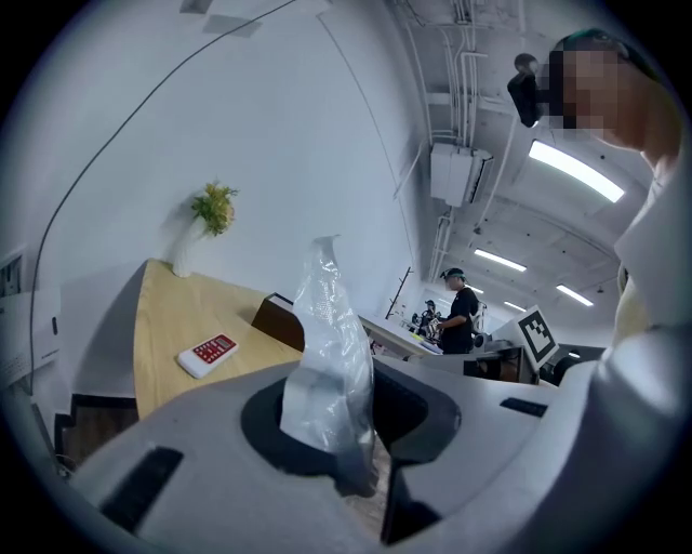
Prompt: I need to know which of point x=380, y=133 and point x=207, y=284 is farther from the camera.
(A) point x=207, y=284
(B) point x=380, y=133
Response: (B) point x=380, y=133

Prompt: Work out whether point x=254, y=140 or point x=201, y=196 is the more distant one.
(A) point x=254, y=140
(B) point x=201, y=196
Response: (A) point x=254, y=140

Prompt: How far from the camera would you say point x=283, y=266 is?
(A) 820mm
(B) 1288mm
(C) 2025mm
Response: (A) 820mm

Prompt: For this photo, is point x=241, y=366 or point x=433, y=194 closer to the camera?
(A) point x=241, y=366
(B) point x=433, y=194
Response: (A) point x=241, y=366

